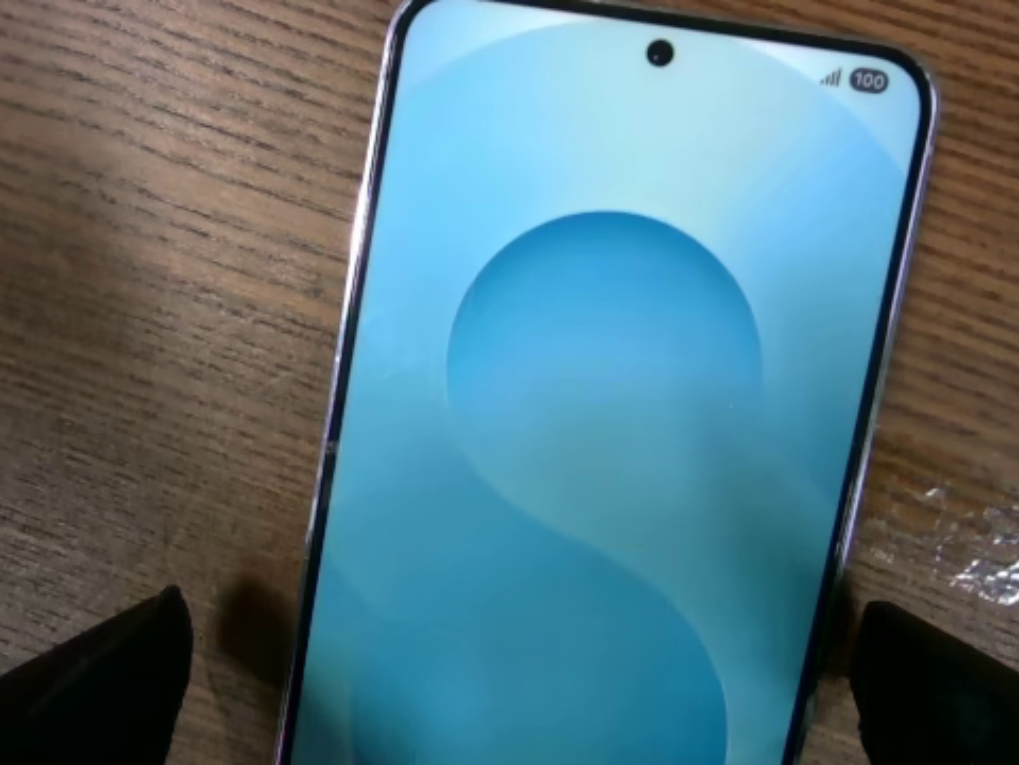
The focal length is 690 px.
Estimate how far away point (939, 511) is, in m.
0.097
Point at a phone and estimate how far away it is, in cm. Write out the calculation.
Pixel: (644, 181)
Endpoints: (338, 366), (865, 446)
Size in the image = √((865 - 338)² + (446 - 366)²) = 533 px
Actual size ≈ 7.2 cm
Depth = focal length · actual size / size in the image = 690 · 7.2 / 533 = 9.3 cm
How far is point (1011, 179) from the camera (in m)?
0.095
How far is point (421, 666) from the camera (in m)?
0.098
